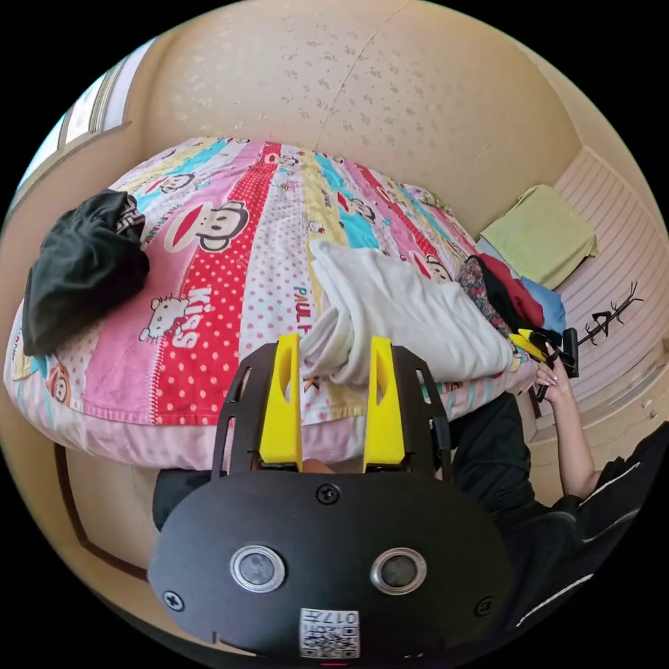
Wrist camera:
- what depth is the spot at pixel column 362, row 222 at
[centimetres] Reply in plain English.
- 58.6cm.
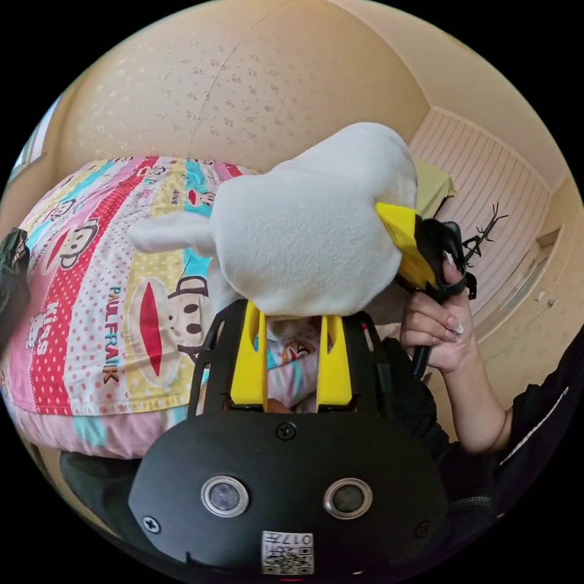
- what depth is the spot at pixel column 195, row 167 at
[centimetres] Reply in plain English.
- 84.7cm.
